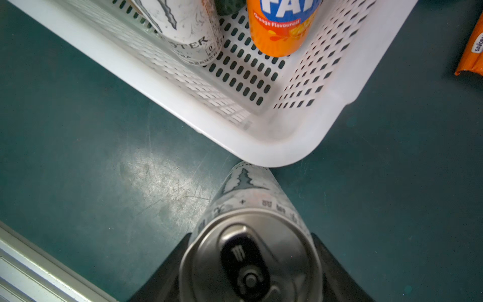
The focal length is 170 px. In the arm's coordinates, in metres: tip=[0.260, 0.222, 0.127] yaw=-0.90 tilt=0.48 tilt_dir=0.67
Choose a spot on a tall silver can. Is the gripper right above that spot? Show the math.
Tall silver can: at (250, 258)
Going straight down, the gripper lands at: (247, 244)
Offset right in the picture ≈ 0.002 m
Offset up in the picture ≈ 0.012 m, after correcting for the viewing angle (in raw pixels, the point is below the landing spot)
Picture right, in the arm's axes = (cos(yaw), sin(yaw)) = (cos(-0.90), sin(-0.90)) = (0.622, -0.783)
Picture up, in the arm's axes = (-sin(yaw), cos(yaw)) = (0.783, 0.622)
Move = offset right · picture right + offset up · picture up = 0.002 · (0.622, -0.783) + 0.012 · (0.783, 0.622) = (0.011, 0.006) m
Target = tip + move = (0.260, 0.222) + (0.011, 0.006) = (0.271, 0.228) m
Length of the move = √(0.011² + 0.006²) = 0.013 m
Lined up (within 0.02 m)? 0.013 < 0.02, so yes
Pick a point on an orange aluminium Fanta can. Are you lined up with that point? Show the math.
Orange aluminium Fanta can: at (280, 20)
Going straight down, the gripper lands at: (247, 244)
Offset right in the picture ≈ 0.026 m
Offset up in the picture ≈ 0.147 m
Picture right, in the arm's axes = (cos(yaw), sin(yaw)) = (cos(-0.90), sin(-0.90)) = (0.622, -0.783)
Picture up, in the arm's axes = (-sin(yaw), cos(yaw)) = (0.783, 0.622)
Move = offset right · picture right + offset up · picture up = 0.026 · (0.622, -0.783) + 0.147 · (0.783, 0.622) = (0.131, 0.071) m
Target = tip + move = (0.260, 0.222) + (0.131, 0.071) = (0.391, 0.293) m
Length of the move = √(0.131² + 0.071²) = 0.149 m
Lined up (within 0.02 m)? 0.149 ≥ 0.02, so no
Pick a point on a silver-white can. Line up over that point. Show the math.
Silver-white can: at (185, 20)
Going straight down, the gripper lands at: (247, 244)
Offset right in the picture ≈ -0.048 m
Offset up in the picture ≈ 0.140 m
Picture right, in the arm's axes = (cos(yaw), sin(yaw)) = (cos(-0.90), sin(-0.90)) = (0.622, -0.783)
Picture up, in the arm's axes = (-sin(yaw), cos(yaw)) = (0.783, 0.622)
Move = offset right · picture right + offset up · picture up = -0.048 · (0.622, -0.783) + 0.140 · (0.783, 0.622) = (0.080, 0.125) m
Target = tip + move = (0.260, 0.222) + (0.080, 0.125) = (0.340, 0.347) m
Length of the move = √(0.080² + 0.125²) = 0.148 m
Lined up before the move (within 0.02 m)? 0.148 ≥ 0.02, so no
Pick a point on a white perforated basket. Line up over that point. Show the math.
White perforated basket: at (264, 104)
Going straight down, the gripper lands at: (247, 244)
Offset right in the picture ≈ 0.020 m
Offset up in the picture ≈ 0.101 m
Picture right, in the arm's axes = (cos(yaw), sin(yaw)) = (cos(-0.90), sin(-0.90)) = (0.622, -0.783)
Picture up, in the arm's axes = (-sin(yaw), cos(yaw)) = (0.783, 0.622)
Move = offset right · picture right + offset up · picture up = 0.020 · (0.622, -0.783) + 0.101 · (0.783, 0.622) = (0.092, 0.047) m
Target = tip + move = (0.260, 0.222) + (0.092, 0.047) = (0.352, 0.269) m
Length of the move = √(0.092² + 0.047²) = 0.103 m
Lined up before the move (within 0.02 m)? 0.103 ≥ 0.02, so no
